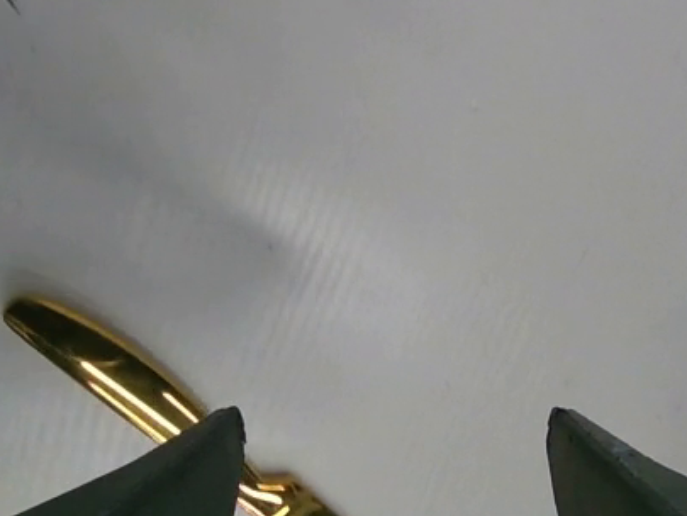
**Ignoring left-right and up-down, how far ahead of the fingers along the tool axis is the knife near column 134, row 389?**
3.0 centimetres

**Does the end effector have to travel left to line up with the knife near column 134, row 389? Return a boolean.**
true

